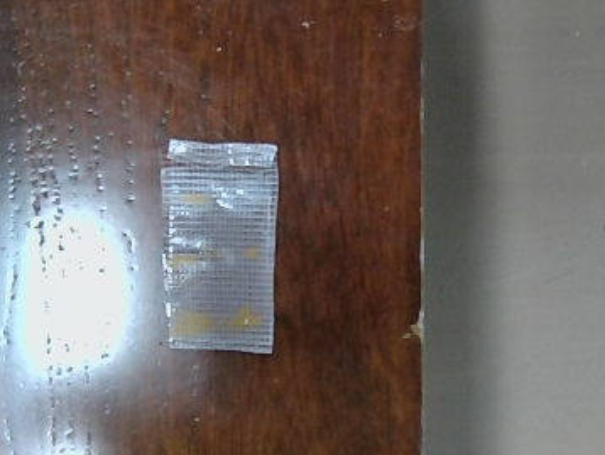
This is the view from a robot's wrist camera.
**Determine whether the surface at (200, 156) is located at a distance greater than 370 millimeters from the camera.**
No

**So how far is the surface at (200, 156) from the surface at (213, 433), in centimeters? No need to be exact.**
About 8 centimeters

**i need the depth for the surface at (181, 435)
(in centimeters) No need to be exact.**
About 23 centimeters

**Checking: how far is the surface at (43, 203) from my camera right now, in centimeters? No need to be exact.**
About 23 centimeters

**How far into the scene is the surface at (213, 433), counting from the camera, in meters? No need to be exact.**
About 0.23 meters

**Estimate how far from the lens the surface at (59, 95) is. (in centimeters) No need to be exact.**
About 22 centimeters

